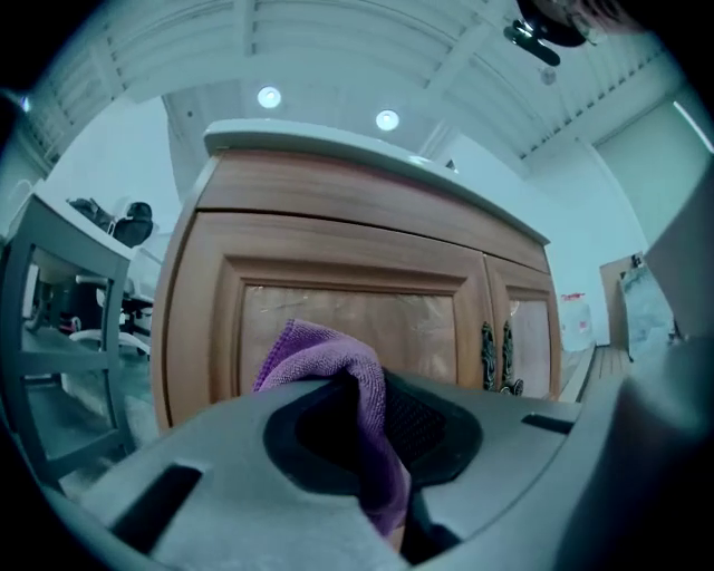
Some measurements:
The distance from the camera to the cloth at [336, 368] comes out to 0.082 m.
The distance from the camera to the spot at [249, 385] comes out to 0.086 m.
In camera coordinates, the spot at [293, 337] has a depth of 0.098 m.
Going straight from the spot at [249, 385] to the cloth at [336, 368] covers 0.062 m.
The spot at [489, 350] lies at roughly 0.137 m from the camera.
From where the picture was taken, the spot at [502, 255] is about 0.186 m away.
